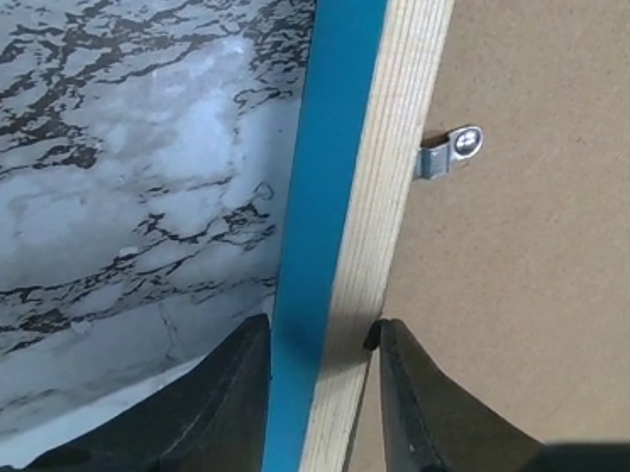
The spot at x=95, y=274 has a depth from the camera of 4.9 inches.
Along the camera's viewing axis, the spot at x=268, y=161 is 5.2 inches out.
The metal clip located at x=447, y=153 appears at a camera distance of 5.6 inches.
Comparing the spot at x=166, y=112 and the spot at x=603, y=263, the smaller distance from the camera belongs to the spot at x=166, y=112.
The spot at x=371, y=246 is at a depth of 5.2 inches.
